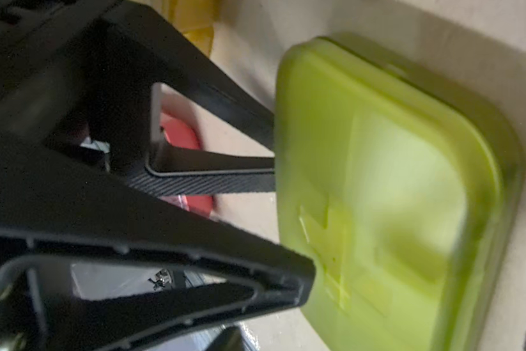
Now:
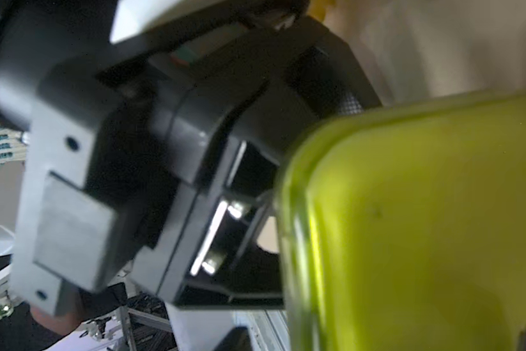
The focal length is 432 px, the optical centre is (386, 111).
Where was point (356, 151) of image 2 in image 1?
moved
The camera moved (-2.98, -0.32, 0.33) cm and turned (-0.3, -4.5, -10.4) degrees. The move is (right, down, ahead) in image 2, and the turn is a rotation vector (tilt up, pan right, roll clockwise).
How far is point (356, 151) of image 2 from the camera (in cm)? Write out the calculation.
Match in image 1: it moved, so can't triangulate
Depth by eye ≈ 8.2 cm
